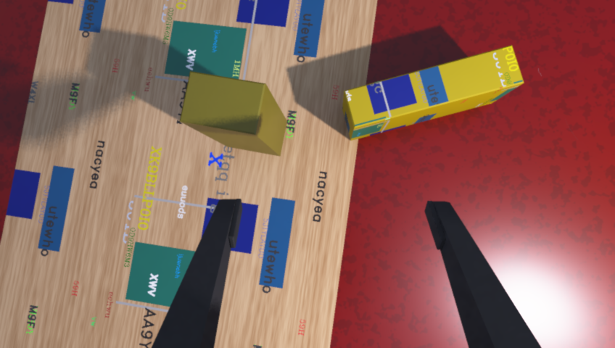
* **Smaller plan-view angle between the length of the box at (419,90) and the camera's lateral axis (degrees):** 14
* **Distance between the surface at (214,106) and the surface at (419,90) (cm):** 12.4
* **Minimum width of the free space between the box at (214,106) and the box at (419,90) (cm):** 4.2
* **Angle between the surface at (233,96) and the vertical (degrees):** 90
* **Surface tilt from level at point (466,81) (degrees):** 0
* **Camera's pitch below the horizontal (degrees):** 84
